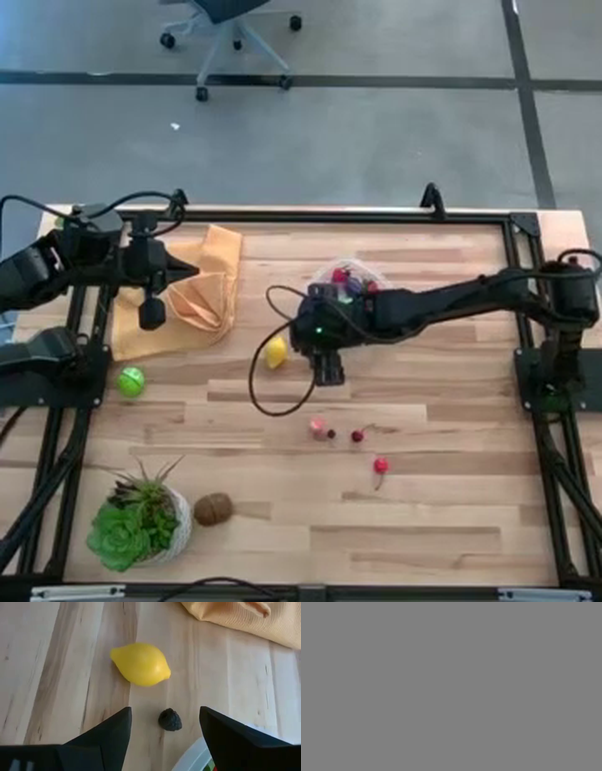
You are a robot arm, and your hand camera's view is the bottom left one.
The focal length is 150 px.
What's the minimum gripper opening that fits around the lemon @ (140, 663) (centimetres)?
From the image, the width of the lemon @ (140, 663) is estimated at 4.6 centimetres.
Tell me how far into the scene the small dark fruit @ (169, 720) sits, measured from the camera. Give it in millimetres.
The small dark fruit @ (169, 720) is at a depth of 161 millimetres.
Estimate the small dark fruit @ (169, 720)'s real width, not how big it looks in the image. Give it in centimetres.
For the small dark fruit @ (169, 720), the width is 2.4 centimetres.
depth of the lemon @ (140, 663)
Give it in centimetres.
From where the picture was taken, the lemon @ (140, 663) is about 14.3 centimetres away.
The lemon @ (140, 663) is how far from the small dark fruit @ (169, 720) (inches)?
The straight-line distance between the small dark fruit @ (169, 720) and the lemon @ (140, 663) is 2.6 inches.
